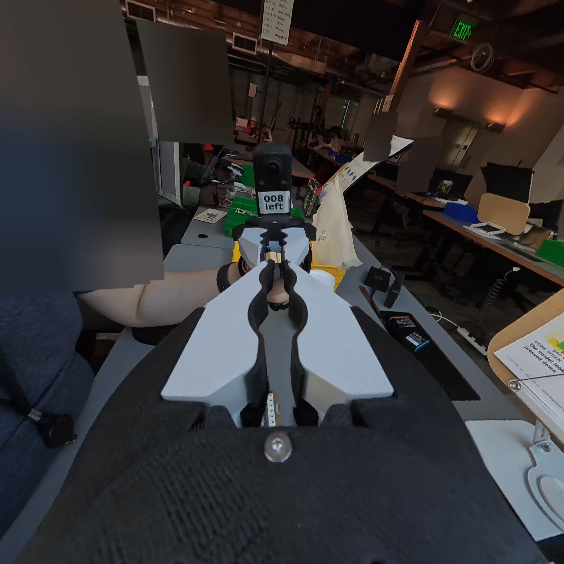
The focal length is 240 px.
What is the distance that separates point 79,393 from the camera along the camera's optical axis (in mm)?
332

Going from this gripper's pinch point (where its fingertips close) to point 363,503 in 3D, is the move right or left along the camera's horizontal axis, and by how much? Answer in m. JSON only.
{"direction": "right", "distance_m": 0.016}

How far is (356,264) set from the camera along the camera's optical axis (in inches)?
22.18

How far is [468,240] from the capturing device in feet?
6.034

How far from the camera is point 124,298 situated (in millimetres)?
393

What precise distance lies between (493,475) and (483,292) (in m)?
2.528

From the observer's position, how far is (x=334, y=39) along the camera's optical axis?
13.145ft

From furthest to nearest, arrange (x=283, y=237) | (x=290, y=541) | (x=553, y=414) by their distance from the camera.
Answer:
(x=553, y=414) → (x=283, y=237) → (x=290, y=541)

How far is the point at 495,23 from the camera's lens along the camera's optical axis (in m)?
3.839

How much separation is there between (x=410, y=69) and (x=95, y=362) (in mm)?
6065

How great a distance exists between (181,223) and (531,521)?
1247 mm

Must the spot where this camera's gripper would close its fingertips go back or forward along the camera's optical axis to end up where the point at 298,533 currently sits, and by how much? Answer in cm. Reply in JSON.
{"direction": "back", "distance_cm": 11.4}

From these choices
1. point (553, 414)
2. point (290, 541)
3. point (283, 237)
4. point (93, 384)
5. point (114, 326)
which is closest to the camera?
point (290, 541)

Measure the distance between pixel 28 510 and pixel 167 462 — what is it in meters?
0.371

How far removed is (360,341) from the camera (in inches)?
3.14

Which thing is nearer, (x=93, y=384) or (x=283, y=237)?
(x=283, y=237)

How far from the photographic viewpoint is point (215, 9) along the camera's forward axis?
15.981 ft

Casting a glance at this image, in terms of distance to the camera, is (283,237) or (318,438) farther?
(283,237)

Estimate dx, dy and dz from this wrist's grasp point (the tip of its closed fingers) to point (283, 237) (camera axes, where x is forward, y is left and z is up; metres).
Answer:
(0.086, -0.003, 0.032)

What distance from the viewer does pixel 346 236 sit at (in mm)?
576

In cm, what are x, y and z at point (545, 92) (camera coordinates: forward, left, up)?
(446.2, -496.6, 356.4)

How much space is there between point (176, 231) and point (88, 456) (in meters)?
1.077

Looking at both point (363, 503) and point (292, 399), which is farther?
point (292, 399)

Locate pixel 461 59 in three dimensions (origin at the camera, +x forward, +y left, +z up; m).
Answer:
(4.615, -3.498, 4.334)

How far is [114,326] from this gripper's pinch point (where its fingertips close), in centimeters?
50.2

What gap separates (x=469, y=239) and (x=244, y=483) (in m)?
2.365

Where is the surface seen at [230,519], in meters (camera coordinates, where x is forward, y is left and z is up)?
(0.041, 0.009, -0.041)
